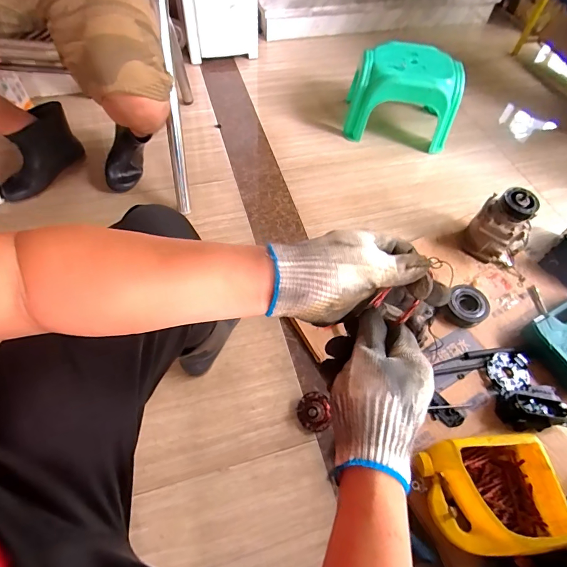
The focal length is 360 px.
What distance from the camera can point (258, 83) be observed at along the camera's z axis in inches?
59.20

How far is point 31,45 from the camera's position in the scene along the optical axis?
2.350 feet

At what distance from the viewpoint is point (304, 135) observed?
52.67 inches

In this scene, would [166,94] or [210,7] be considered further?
[210,7]

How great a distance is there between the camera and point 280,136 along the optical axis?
4.329 feet

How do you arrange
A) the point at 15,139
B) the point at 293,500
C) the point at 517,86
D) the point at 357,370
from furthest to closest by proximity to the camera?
the point at 517,86 > the point at 15,139 > the point at 293,500 > the point at 357,370

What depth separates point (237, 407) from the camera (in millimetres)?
779

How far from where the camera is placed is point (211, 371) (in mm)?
816

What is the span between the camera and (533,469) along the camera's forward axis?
706mm

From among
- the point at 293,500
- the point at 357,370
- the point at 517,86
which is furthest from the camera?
the point at 517,86

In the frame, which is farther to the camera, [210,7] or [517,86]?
[517,86]

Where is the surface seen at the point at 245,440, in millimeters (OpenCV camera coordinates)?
(-77, 321, 737)

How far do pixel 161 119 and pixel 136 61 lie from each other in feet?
0.407

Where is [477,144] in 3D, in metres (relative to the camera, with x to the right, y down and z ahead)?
(0.730, -0.525, 1.362)

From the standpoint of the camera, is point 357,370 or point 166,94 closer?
point 357,370

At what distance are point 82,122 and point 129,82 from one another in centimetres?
82.0

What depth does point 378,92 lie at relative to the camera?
1186mm

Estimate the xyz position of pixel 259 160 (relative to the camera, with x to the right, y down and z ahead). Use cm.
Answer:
(-8.2, -41.6, 122.4)

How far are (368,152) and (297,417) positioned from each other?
3.201ft

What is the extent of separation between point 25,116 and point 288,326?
34.17 inches

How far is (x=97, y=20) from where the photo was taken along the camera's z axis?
24.04 inches

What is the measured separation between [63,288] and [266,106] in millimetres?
1351

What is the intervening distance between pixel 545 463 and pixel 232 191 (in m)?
0.990
